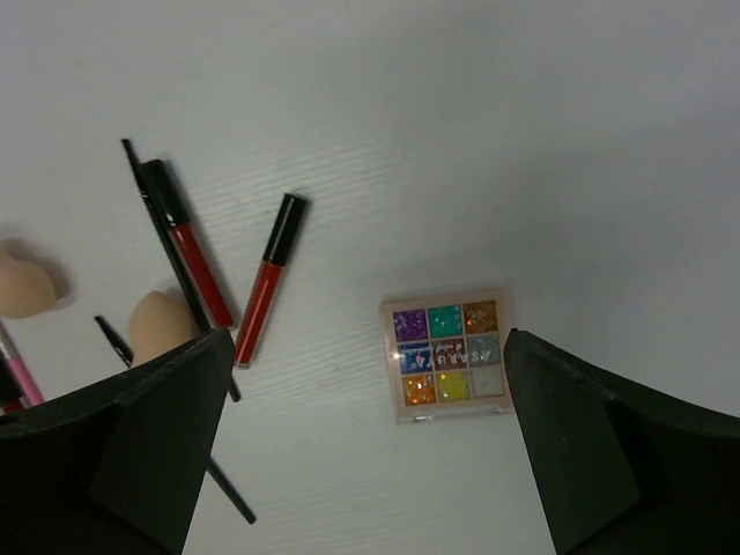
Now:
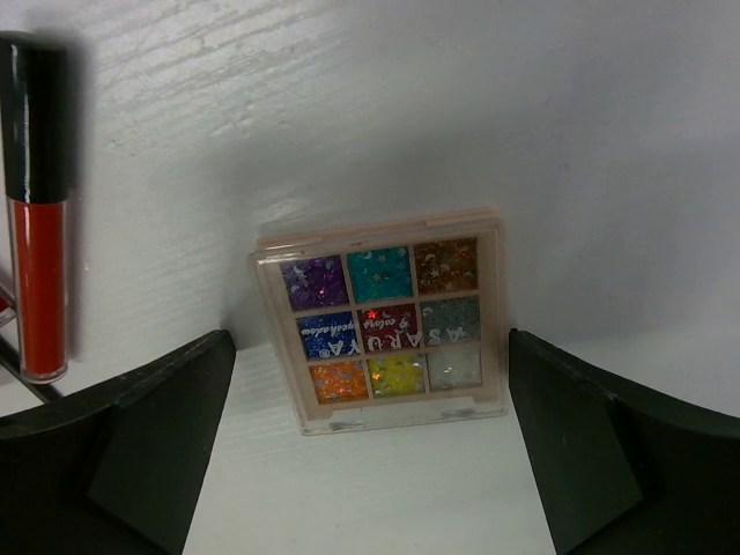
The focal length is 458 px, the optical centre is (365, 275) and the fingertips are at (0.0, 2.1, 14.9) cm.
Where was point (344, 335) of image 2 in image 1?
[424, 355]
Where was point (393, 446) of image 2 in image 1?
[450, 434]
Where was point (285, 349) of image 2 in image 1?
[390, 366]
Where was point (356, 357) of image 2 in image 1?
[430, 372]
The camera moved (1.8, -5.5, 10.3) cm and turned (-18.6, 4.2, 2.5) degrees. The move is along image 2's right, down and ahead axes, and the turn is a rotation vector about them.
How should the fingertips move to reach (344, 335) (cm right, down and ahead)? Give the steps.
In image 1: (424, 355)
Lens distortion: small
Corrected for the turn = (424, 355) rotated by (18.6, -4.2, -2.5) degrees = (390, 203)
Parallax in y = 203 - 335 = -132 px
Pixels from centre = 203 - 275 = -72 px
Depth = (focal length · move down - pixels from centre · move ahead) / parallax = (458 · (-5.5) - (-72) · 10.3) / (-132) = (-2519 - (-741.6)) / (-132) = -1777.4 / (-132) = 13.5 cm
Right of the camera = (x - centre x) · depth / focal length = (344 - 365) · 13.5 / 458 = -0.6 cm
Down from the camera = (y - centre y) · depth / focal length = (335 - 275) · 13.5 / 458 = 1.8 cm
From the fingertips = (right, down, depth) - fingertips = (-0.6, 1.8, 13.5) - (0.0, 2.1, 14.9) = (-0.6, -0.3, -1.4) cm
If I closed now, would that point be between the fingertips? maybe
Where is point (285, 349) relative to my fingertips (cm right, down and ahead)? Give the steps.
In image 1: (390, 366)
Lens distortion: small
Corrected for the turn = (390, 366) rotated by (18.6, -4.2, -2.5) degrees = (357, 215)
Parallax in y = 215 - 349 = -134 px
Pixels from centre = 215 - 275 = -60 px
Depth = (focal length · move down - pixels from centre · move ahead) / parallax = (458 · (-5.5) - (-60) · 10.3) / (-134) = (-2519 - (-618)) / (-134) = -1901 / (-134) = 14.2 cm
Right of the camera = (x - centre x) · depth / focal length = (285 - 365) · 14.2 / 458 = -2.5 cm
Down from the camera = (y - centre y) · depth / focal length = (349 - 275) · 14.2 / 458 = 2.3 cm
From the fingertips = (right, down, depth) - fingertips = (-2.5, 2.3, 14.2) - (0.0, 2.1, 14.9) = (-2.5, 0.2, -0.7) cm
If I closed now, would that point be between the fingertips? maybe
